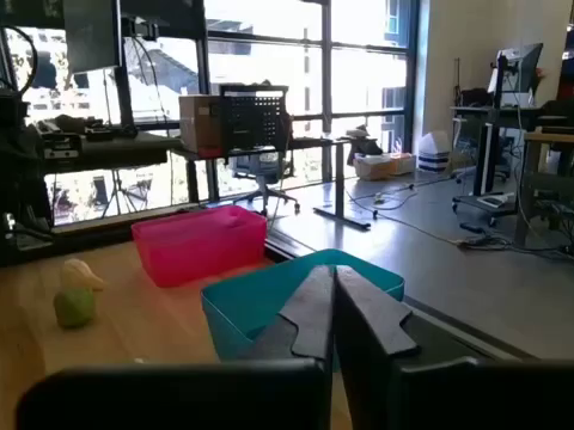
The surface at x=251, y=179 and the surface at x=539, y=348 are 2.94 meters apart.
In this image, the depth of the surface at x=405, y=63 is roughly 4.97 meters.
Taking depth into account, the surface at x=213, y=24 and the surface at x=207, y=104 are 1.79 meters apart.
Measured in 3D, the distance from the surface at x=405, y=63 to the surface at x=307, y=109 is 1.54 meters.
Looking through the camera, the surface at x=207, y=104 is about 2.59 meters away.
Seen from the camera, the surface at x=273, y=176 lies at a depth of 4.05 meters.
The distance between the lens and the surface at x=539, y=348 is 1.76 meters.
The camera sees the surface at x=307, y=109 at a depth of 4.57 meters.
